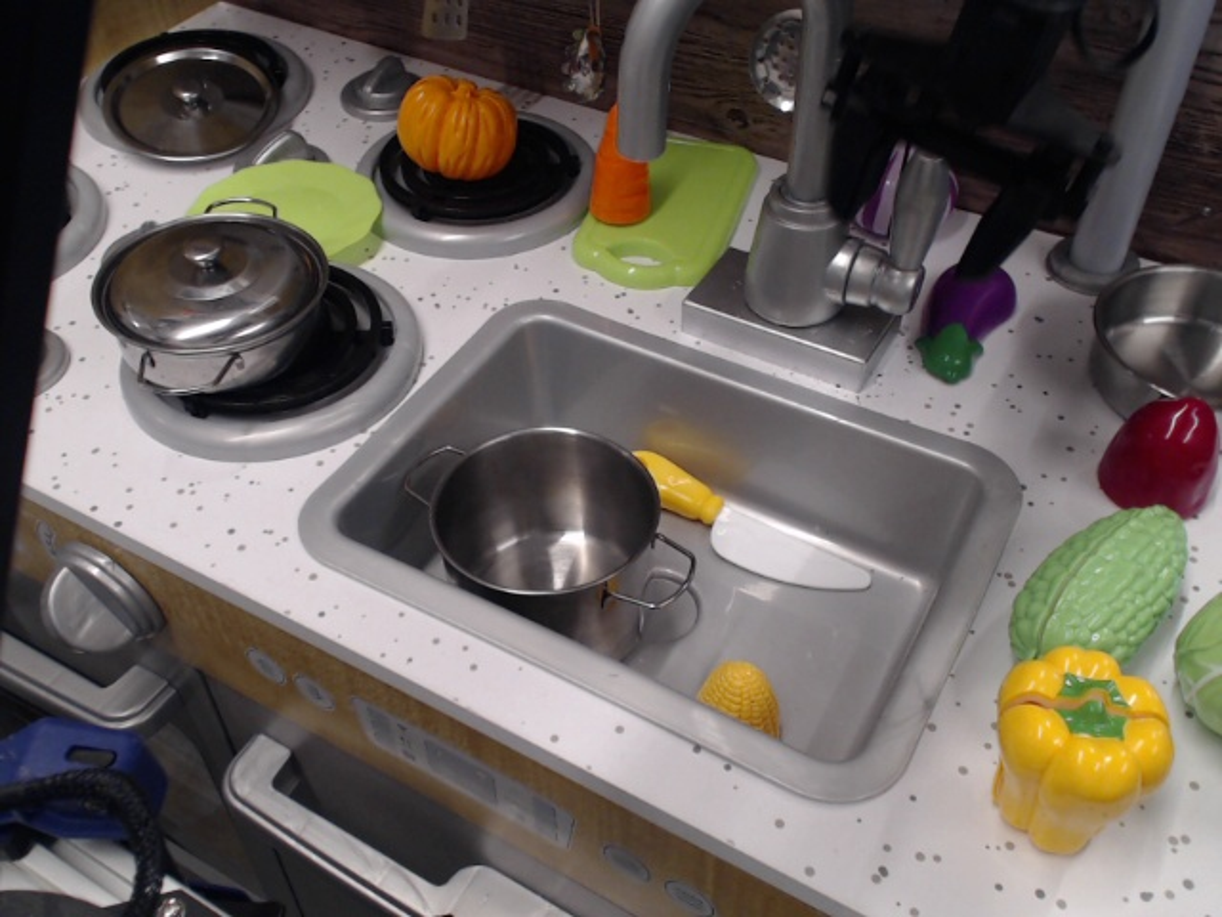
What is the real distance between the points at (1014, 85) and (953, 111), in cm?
2.2
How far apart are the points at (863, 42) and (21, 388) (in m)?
0.334
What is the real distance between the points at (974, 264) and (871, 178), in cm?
5.6
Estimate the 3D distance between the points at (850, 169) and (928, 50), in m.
0.048
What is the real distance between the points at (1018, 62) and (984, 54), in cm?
1.1
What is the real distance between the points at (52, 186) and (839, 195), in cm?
34.5
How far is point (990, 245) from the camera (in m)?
0.418
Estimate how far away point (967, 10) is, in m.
0.371
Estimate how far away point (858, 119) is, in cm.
41.6
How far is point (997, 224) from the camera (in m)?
0.410
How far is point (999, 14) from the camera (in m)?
0.366
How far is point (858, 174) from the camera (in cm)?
43.1
